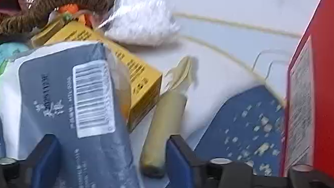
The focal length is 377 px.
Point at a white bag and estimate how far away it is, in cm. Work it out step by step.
Location: (142, 15)
Edges: (107, 16), (175, 21)
Apparent size = √((175 − 107)² + (21 − 16)²) = 68 px
Actual size ≈ 4.7 cm
Distance from the camera = focal length × actual size ÷ apparent size = 377 × 4.7 ÷ 68 = 26.1 cm
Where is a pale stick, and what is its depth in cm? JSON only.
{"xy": [166, 115], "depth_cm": 20.9}
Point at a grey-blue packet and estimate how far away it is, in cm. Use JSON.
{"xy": [81, 120], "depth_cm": 15.8}
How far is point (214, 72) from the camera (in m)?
0.253
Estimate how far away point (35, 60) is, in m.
0.182
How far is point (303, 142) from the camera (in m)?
0.179
